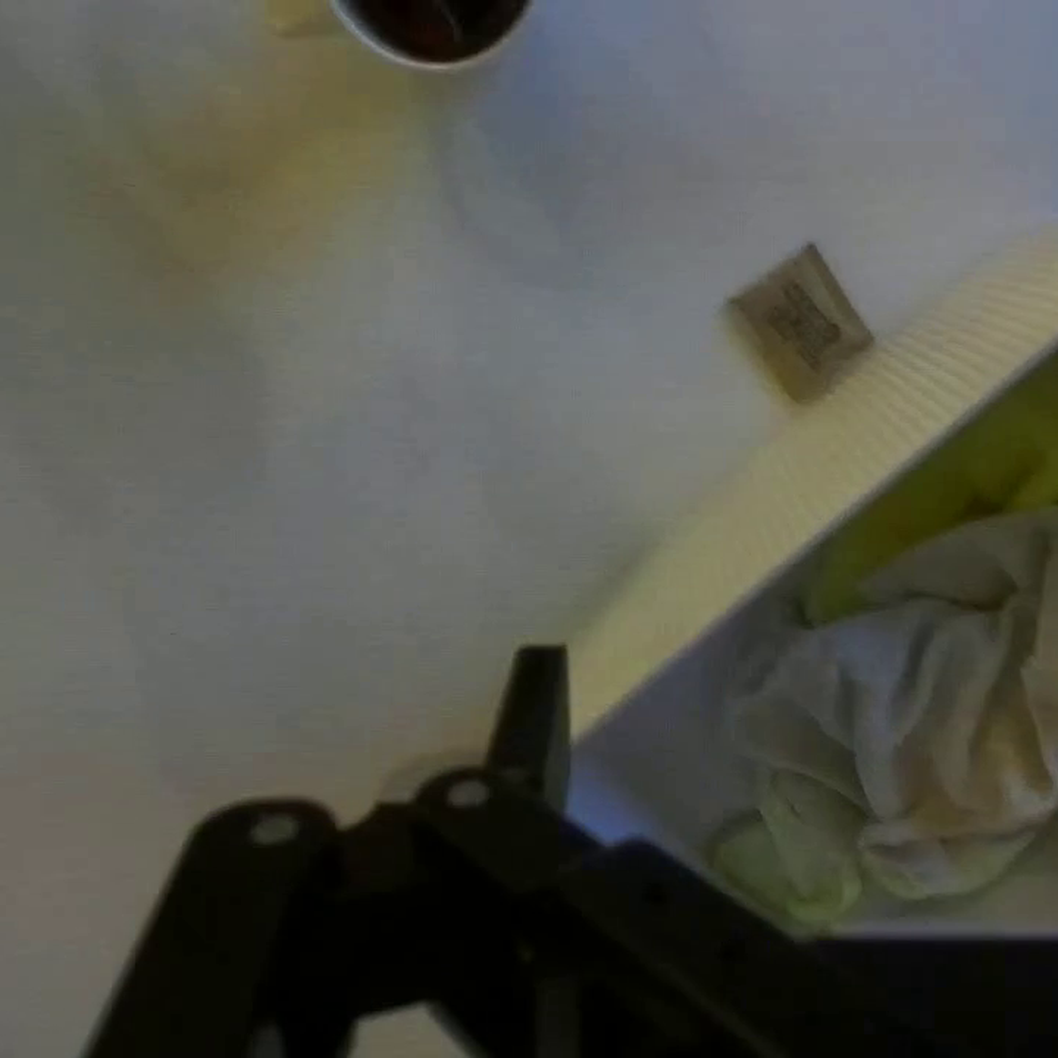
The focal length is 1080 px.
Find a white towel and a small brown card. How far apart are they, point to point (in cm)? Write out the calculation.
White towel: pixel (923, 714), depth ≈ 54.0 cm
Small brown card: pixel (792, 306), depth ≈ 52.8 cm
Difference in the image plane ≈ 21.3 cm
Depth difference = 54.0 - 52.8 = 1.2 cm
Distance = √(difference in the image plane² + depth difference²) = √(21.3² + 1.2²) = 21.3 cm
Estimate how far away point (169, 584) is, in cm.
56.6
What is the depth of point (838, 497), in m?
0.411
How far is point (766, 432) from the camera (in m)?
0.550
